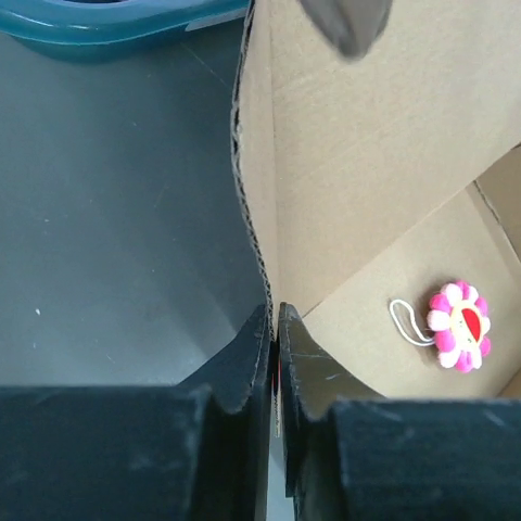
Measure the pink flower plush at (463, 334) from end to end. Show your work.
True span: about 7.0 cm
Opposite edges: (448, 283), (473, 368)
Span in pixels = sqrt((473 - 448)^2 + (368 - 283)^2) = 89 px
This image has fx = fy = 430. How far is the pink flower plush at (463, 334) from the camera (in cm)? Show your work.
Distance from the camera = focal length * true span / span in pixels = 430 * 7.0 / 89 = 33.8 cm
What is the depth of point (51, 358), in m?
0.236
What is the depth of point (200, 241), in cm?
27.6
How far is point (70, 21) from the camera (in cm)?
17.7
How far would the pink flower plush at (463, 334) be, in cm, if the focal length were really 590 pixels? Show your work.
Distance from the camera = focal length * true span / span in pixels = 590 * 7.0 / 89 = 46.4 cm
